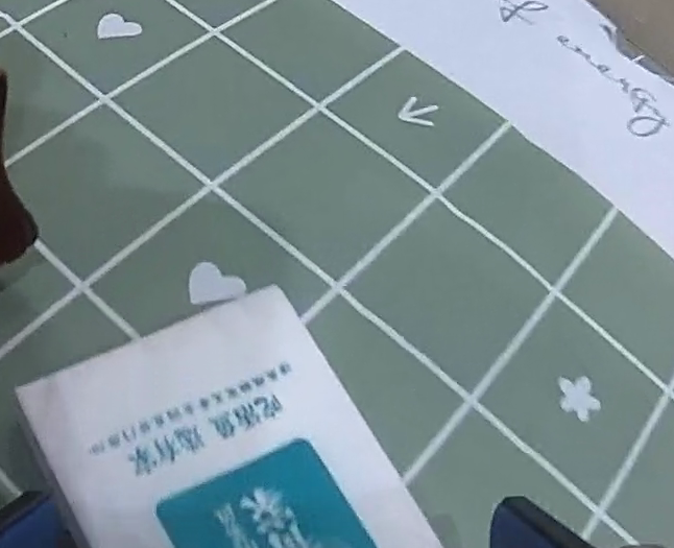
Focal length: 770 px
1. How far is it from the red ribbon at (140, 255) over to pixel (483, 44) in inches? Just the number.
no red ribbon in view
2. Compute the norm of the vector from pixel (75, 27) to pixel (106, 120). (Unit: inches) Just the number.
1.8
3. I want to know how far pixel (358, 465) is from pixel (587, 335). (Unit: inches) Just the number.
3.7
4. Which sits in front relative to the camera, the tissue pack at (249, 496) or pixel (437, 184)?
tissue pack at (249, 496)
